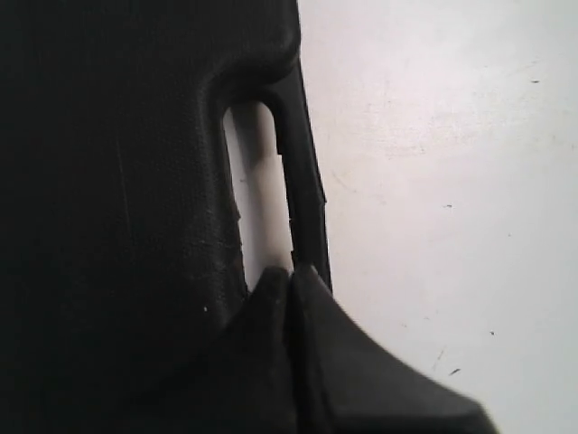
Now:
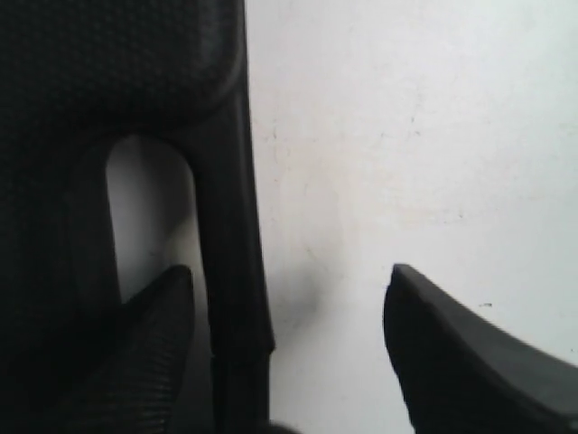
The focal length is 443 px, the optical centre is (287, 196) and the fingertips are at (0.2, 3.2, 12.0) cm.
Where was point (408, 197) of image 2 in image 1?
[389, 140]
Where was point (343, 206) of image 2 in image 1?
[351, 147]
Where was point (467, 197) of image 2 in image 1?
[424, 138]
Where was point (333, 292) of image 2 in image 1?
[351, 201]
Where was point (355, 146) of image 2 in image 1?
[353, 111]
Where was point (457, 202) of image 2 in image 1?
[419, 142]
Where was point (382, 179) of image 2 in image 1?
[372, 130]
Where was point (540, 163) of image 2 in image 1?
[464, 116]
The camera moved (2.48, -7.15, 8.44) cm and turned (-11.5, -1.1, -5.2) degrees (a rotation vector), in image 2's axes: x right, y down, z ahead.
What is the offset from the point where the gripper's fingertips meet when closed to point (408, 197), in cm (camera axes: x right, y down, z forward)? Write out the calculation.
Match in image 1: (389, 140)
Lens distortion: small
Without the rotation = (389, 140) rotated by (11.5, 1.1, 5.2) degrees = (412, 56)
Disparity in y = 56 - 197 = -141 px
Pixels from centre = 56 - 196 = -140 px
Depth = (focal length * move down - pixels from centre * move ahead) / disparity = (443 * (-7.15) - (-140) * 8.44) / (-141) = (-3167.45 - (-1181.6)) / (-141) = -1985.85 / (-141) = 14.1 cm
Right of the camera = (x - centre x) * depth / focal length = (408 - 287) * 14.1 / 443 = 3.9 cm
Down from the camera = (y - centre y) * depth / focal length = (197 - 196) * 14.1 / 443 = 0.0 cm
From the fingertips = (right, down, depth) - fingertips = (3.9, 0.0, 14.1) - (0.2, 3.2, 12.0) = (3.7, -3.2, 2.1) cm
Is that point where the fingertips would close? no
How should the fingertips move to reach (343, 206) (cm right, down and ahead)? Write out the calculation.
Match in image 1: (351, 147)
Lens distortion: small
Without the rotation = (351, 147) rotated by (11.5, 1.1, 5.2) degrees = (371, 60)
Disparity in y = 60 - 206 = -146 px
Pixels from centre = 60 - 196 = -136 px
Depth = (focal length * move down - pixels from centre * move ahead) / disparity = (443 * (-7.15) - (-136) * 8.44) / (-146) = (-3167.45 - (-1147.84)) / (-146) = -2019.61 / (-146) = 13.8 cm
Right of the camera = (x - centre x) * depth / focal length = (343 - 287) * 13.8 / 443 = 1.7 cm
Down from the camera = (y - centre y) * depth / focal length = (206 - 196) * 13.8 / 443 = 0.3 cm
From the fingertips = (right, down, depth) - fingertips = (1.7, 0.3, 13.8) - (0.2, 3.2, 12.0) = (1.5, -2.9, 1.8) cm
Is that point where the fingertips would close? no
